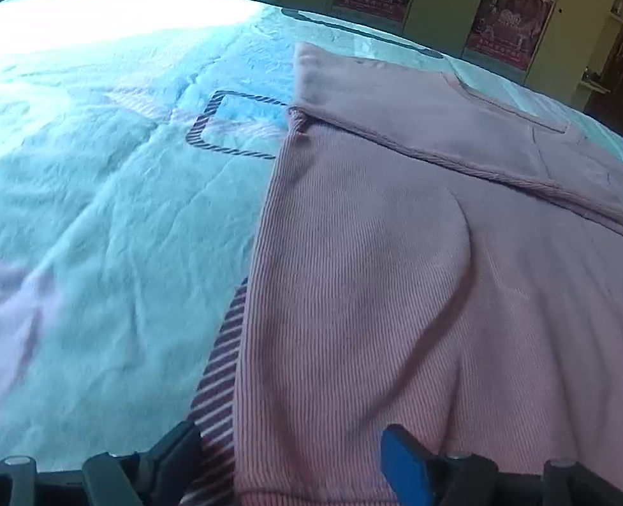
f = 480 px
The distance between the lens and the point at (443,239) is 27.4 centimeters.
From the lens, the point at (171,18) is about 52.8 centimeters away.
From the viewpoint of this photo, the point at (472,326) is 22.1 centimeters away.
